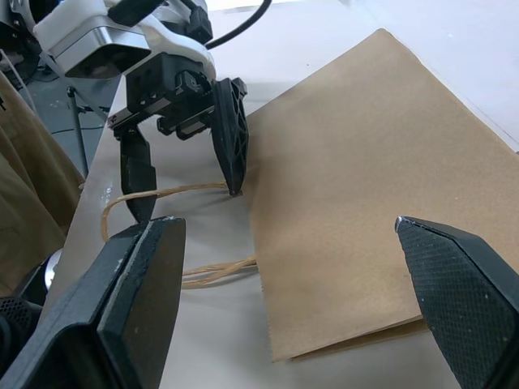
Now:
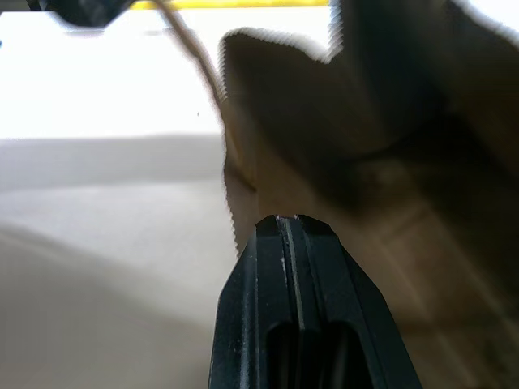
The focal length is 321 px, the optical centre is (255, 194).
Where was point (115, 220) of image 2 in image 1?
hidden
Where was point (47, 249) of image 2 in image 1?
[199, 142]
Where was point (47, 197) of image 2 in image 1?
hidden
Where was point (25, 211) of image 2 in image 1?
hidden
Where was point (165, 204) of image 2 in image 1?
hidden
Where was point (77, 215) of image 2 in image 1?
hidden
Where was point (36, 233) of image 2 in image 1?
hidden
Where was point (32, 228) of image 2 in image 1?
hidden
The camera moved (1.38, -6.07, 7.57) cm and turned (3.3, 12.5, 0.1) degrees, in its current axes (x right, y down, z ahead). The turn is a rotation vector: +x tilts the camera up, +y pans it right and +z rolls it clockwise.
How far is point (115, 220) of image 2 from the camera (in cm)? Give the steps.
Same point in image 1: hidden, so can't triangulate
Depth ≈ 20.0 cm
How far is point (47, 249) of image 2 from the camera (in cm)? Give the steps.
Same point in image 1: (199, 142)
Lens distortion: small
With the camera's turn undone = (199, 142) rotated by (-3.3, -12.5, -0.1) degrees = (123, 158)
Disparity in y = 158 − 249 = -91 px
Pixels from centre = 158 − 194 = -36 px
Depth = (focal length × move down − pixels from centre × move ahead) / disparity = (321 × (-6.07) − (-36) × 7.57) / (-91) = (-1948.47 − (-272.52)) / (-91) = -1675.95 / (-91) = 18.4 cm
